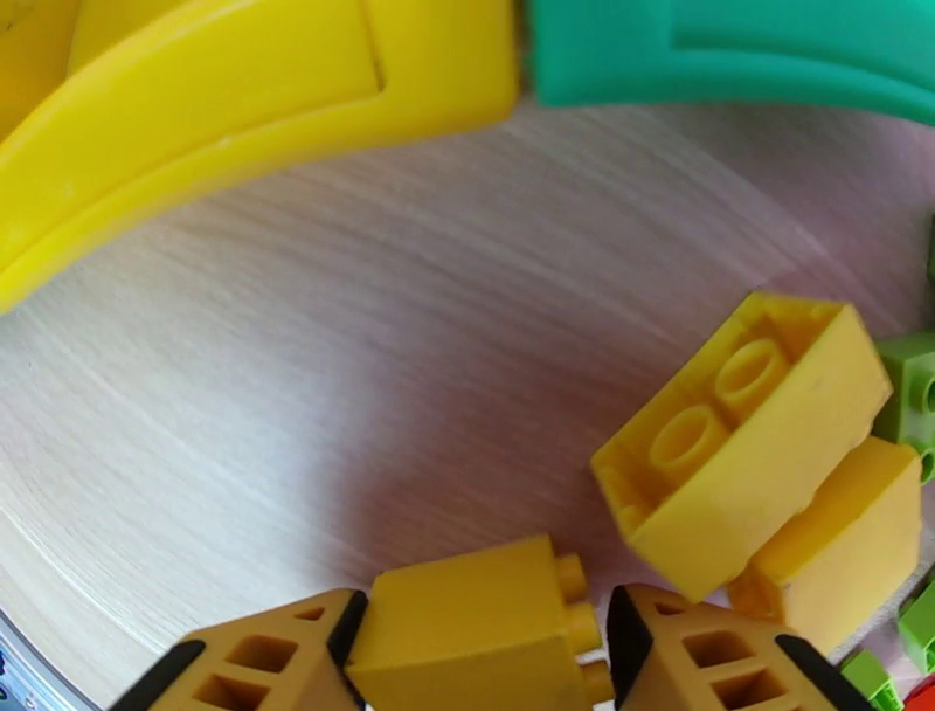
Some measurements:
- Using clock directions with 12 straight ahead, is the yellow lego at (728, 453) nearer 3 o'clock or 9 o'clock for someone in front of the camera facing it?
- 9 o'clock
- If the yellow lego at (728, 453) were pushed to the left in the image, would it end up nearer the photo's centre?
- yes
